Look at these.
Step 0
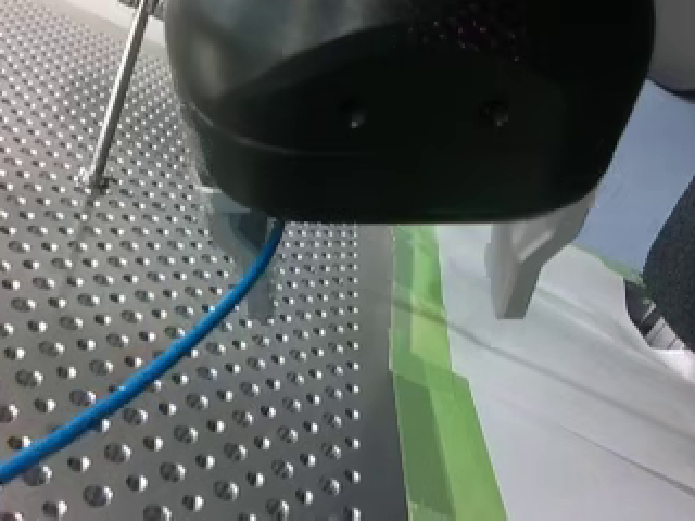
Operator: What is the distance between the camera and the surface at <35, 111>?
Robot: It's roughly 442mm from the lens.
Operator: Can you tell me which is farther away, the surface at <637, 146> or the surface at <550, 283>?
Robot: The surface at <637, 146> is more distant.
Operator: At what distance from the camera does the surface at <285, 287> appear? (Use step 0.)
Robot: Close to 383mm.
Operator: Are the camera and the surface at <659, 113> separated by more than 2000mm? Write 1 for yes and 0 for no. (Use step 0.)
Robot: 0
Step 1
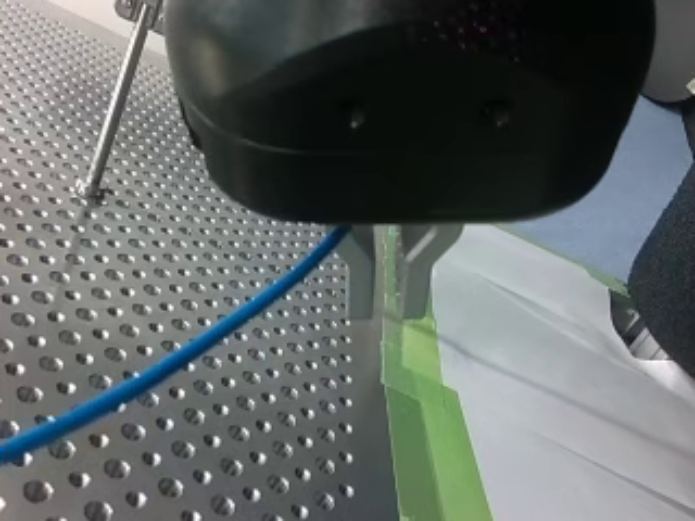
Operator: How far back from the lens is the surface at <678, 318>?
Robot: It's roughly 701mm from the lens.
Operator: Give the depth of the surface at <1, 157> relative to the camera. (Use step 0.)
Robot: I'd say 368mm.
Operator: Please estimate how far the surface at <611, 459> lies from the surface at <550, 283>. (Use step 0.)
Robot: Looks like 289mm.
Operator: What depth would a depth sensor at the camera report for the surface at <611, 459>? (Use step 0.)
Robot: The surface at <611, 459> sits about 387mm away.
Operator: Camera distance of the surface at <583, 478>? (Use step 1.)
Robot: 379mm, roughly.
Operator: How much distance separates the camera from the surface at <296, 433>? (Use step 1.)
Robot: About 291mm.
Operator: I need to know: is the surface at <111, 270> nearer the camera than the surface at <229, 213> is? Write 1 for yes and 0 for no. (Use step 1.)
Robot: 1
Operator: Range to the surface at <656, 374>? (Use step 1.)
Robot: Somewhere near 665mm.
